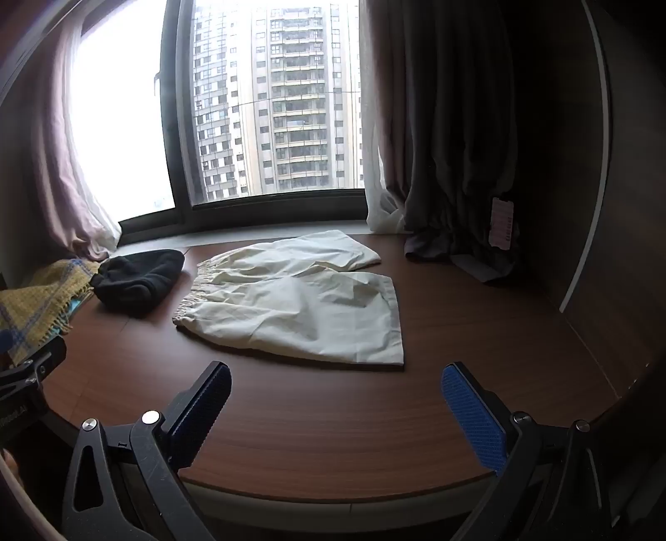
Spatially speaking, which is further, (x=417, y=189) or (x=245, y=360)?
(x=417, y=189)

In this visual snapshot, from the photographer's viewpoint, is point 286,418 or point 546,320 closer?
point 286,418

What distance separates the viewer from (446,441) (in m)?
0.234

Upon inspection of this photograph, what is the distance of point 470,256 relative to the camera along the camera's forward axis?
0.546 meters

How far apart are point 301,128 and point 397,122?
34.3cm

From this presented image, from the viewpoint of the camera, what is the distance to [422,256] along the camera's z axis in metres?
0.569

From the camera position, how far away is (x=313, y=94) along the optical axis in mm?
625

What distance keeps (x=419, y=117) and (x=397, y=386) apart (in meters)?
0.487

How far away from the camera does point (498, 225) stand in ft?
1.765

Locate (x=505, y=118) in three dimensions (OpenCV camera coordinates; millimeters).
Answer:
(353, -347, 365)

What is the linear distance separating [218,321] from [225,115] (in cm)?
68.1

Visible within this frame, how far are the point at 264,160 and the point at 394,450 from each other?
2.714ft

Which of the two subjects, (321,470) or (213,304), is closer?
(321,470)

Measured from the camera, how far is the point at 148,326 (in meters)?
0.399

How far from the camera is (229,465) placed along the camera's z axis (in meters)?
0.217

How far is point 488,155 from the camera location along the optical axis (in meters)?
0.413

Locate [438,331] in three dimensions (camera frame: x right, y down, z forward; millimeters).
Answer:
(165, 74, 385)
